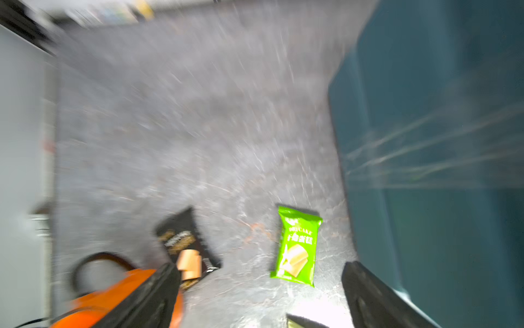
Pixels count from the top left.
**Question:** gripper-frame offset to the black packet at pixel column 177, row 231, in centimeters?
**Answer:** Left by 9.8 centimeters, down by 7.5 centimeters and forward by 9.9 centimeters

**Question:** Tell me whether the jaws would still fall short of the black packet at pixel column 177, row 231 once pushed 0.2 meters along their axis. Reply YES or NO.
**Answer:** NO

